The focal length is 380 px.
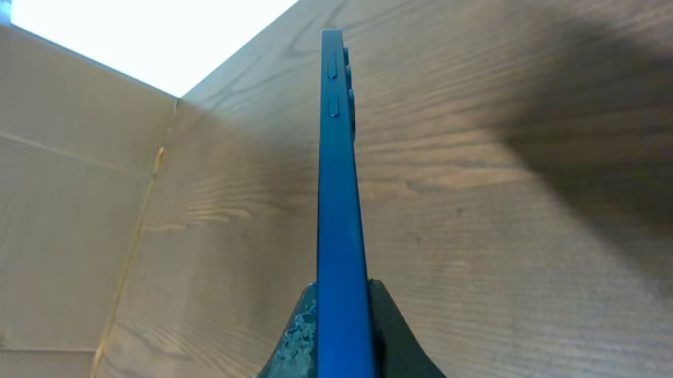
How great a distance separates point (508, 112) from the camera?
251 mm

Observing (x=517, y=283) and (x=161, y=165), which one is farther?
(x=161, y=165)

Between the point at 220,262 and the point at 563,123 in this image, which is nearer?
the point at 563,123

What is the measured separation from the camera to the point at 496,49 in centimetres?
27.3

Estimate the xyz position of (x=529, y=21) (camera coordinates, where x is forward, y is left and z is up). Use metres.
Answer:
(0.260, -0.135, 0.118)

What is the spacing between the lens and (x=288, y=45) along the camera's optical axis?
1.789 feet

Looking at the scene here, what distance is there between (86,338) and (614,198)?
0.91 meters

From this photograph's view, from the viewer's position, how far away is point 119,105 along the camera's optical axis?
833 millimetres

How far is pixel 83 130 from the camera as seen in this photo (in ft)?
2.57

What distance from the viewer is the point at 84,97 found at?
787mm

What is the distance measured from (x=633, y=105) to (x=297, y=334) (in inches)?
8.72

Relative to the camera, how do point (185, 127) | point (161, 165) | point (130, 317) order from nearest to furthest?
point (130, 317), point (185, 127), point (161, 165)

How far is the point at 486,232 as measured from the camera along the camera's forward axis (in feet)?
0.78

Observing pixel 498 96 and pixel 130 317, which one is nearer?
pixel 498 96

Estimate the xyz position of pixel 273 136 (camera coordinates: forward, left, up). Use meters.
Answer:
(0.493, 0.083, 0.069)

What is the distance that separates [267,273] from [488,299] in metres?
0.25

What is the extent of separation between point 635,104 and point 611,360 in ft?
0.43

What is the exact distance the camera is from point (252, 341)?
388 mm

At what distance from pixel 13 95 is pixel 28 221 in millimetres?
244

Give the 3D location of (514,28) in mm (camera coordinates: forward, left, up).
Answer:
(268, -128, 116)

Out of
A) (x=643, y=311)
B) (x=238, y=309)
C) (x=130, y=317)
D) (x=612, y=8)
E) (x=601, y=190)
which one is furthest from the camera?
(x=130, y=317)

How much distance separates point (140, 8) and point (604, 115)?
70.2 cm

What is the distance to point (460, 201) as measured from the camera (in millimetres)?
258
